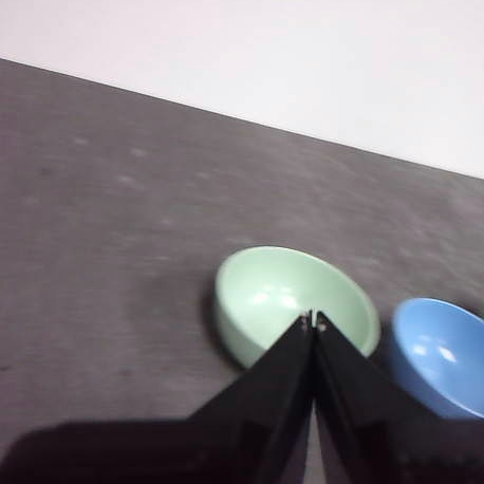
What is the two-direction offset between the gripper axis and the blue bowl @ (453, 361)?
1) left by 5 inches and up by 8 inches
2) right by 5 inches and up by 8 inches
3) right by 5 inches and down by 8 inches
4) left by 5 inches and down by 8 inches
3) right by 5 inches and down by 8 inches
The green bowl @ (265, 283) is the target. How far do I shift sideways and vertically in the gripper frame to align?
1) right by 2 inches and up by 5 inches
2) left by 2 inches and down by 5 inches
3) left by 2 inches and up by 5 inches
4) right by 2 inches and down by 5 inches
2) left by 2 inches and down by 5 inches
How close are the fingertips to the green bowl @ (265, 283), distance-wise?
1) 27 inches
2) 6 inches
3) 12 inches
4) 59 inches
3) 12 inches
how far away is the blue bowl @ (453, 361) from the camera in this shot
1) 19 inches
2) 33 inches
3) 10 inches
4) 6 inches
1) 19 inches
